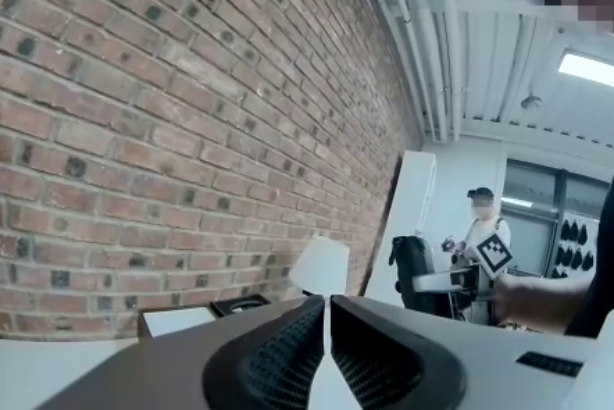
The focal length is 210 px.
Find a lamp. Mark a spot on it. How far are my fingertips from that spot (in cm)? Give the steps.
Where the fingertips would meet: at (337, 284), depth ≈ 11.0 cm
Lamp: at (318, 271), depth ≈ 67.8 cm
Forward = object depth - fingertip depth = 67.8 - 11.0 = 56.8 cm
Right of the fingertips ≈ -2.3 cm
Down from the fingertips ≈ 22.8 cm
Straight-line distance = sqrt(forward^2 + right^2 + down^2) = sqrt(56.8^2 + (-2.3)^2 + 22.8^2) = 61.2 cm
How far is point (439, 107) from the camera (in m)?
1.954
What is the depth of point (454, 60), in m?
1.307
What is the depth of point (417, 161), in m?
1.759
